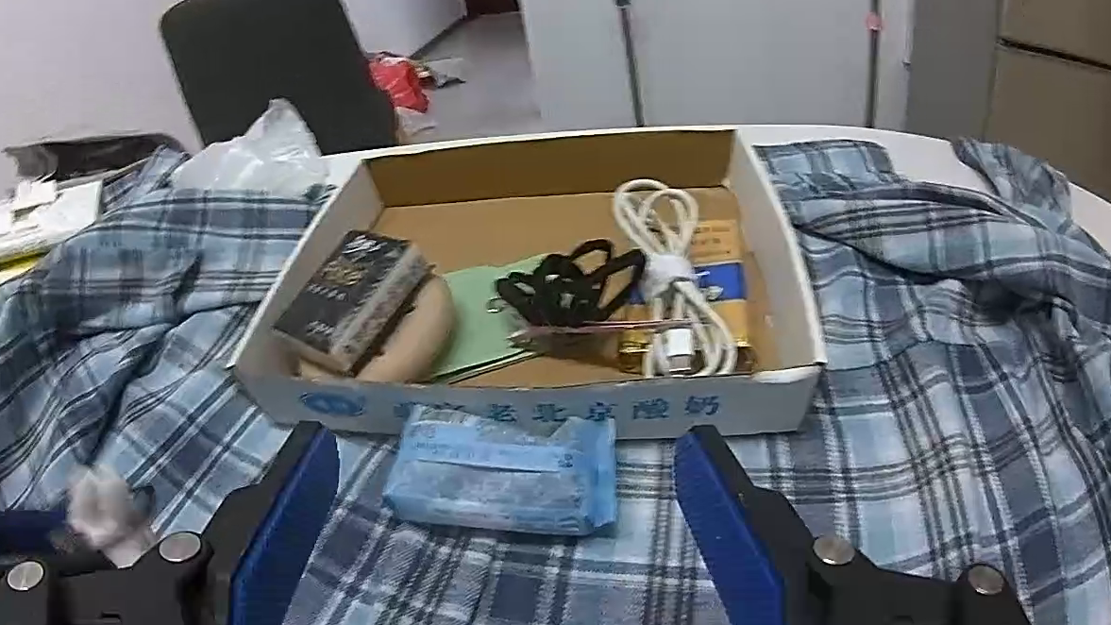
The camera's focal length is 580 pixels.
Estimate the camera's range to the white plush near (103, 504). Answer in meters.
That's 0.152 m.
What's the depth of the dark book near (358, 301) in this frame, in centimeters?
Somewhere near 24.1 cm.
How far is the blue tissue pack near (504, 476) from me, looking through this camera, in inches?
7.3 in from the camera.
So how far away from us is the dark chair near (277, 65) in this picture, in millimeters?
Depth: 986 mm.
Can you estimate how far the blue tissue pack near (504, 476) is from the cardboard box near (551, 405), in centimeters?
Around 3.3 cm.
